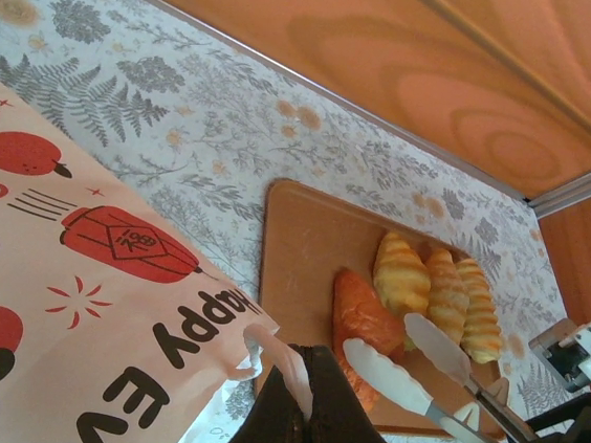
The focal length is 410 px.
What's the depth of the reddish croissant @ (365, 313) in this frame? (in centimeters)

42.9

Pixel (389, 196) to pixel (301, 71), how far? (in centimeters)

23.8

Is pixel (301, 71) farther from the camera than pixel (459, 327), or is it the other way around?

pixel (301, 71)

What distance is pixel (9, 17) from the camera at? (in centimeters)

39.3

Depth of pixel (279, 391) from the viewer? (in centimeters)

7.0

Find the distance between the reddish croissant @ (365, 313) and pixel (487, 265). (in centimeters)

36.2

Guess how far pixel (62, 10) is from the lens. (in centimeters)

43.0

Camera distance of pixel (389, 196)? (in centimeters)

61.5

